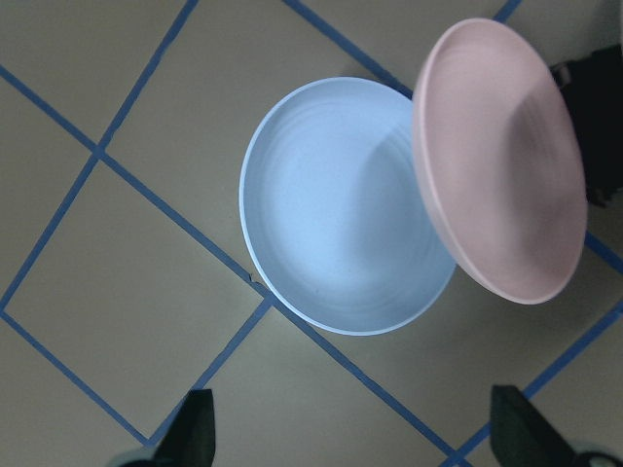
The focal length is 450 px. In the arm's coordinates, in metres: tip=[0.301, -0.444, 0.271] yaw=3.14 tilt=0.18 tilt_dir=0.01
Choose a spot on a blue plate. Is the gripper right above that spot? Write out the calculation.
Blue plate: at (331, 215)
Going straight down, the gripper lands at: (380, 270)
Error right in the image ≈ -0.041 m
Error up in the image ≈ 0.047 m
Image right, in the arm's axes = (cos(yaw), sin(yaw)) = (cos(3.14), sin(3.14)) = (-1.000, 0.002)
Image up, in the arm's axes = (-sin(yaw), cos(yaw)) = (-0.002, -1.000)
Move = error right × image right + error up × image up = -0.041 × (-1.000, 0.002) + 0.047 × (-0.002, -1.000) = (0.041, -0.047) m
Goal = tip + move = (0.301, -0.444) + (0.041, -0.047) = (0.342, -0.491) m
Length of the move = √(0.041² + (-0.047)²) = 0.062 m
Lined up (within 0.02 m)? 0.062 ≥ 0.02, so no
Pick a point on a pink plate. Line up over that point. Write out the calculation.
Pink plate: at (501, 161)
Going straight down, the gripper lands at: (380, 270)
Error right in the image ≈ 0.094 m
Error up in the image ≈ 0.089 m
Image right, in the arm's axes = (cos(yaw), sin(yaw)) = (cos(3.14), sin(3.14)) = (-1.000, 0.002)
Image up, in the arm's axes = (-sin(yaw), cos(yaw)) = (-0.002, -1.000)
Move = error right × image right + error up × image up = 0.094 × (-1.000, 0.002) + 0.089 × (-0.002, -1.000) = (-0.094, -0.089) m
Goal = tip + move = (0.301, -0.444) + (-0.094, -0.089) = (0.207, -0.533) m
Length of the move = √((-0.094)² + (-0.089)²) = 0.129 m
Lined up to begin with (within 0.02 m)? 0.129 ≥ 0.02, so no
